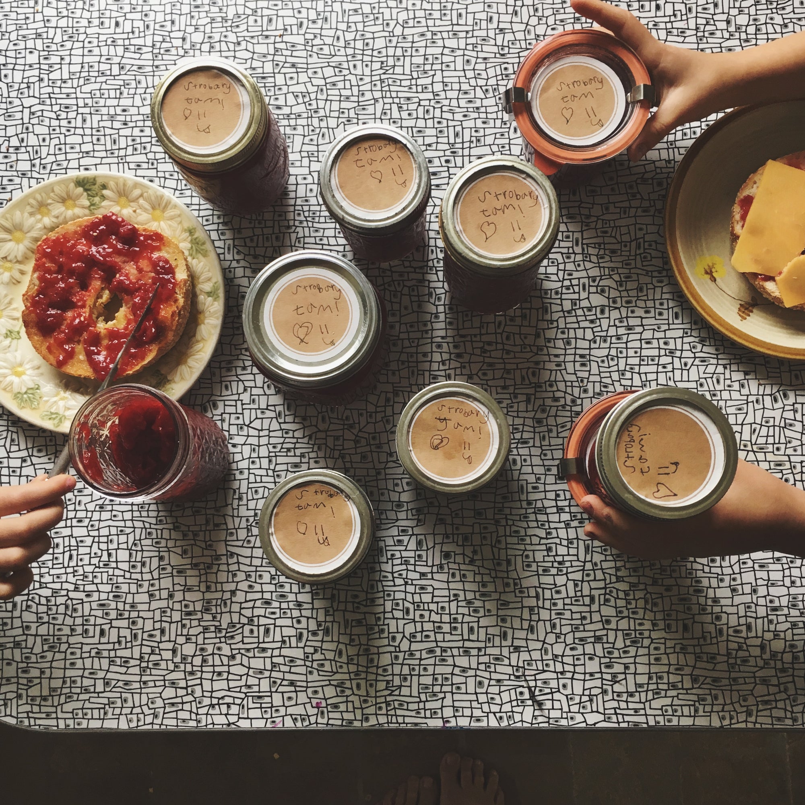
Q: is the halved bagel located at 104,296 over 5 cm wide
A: Yes
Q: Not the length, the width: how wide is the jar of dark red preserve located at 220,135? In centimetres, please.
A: I'd put it at 6.2 cm.
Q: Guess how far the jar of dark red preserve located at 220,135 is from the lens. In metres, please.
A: 0.443 m.
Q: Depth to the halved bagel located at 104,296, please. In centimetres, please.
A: It's 49.0 cm away.
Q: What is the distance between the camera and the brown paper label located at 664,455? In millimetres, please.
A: Roughly 411 mm from the viewpoint.
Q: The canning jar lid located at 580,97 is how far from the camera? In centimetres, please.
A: The canning jar lid located at 580,97 sits about 46.7 cm away.
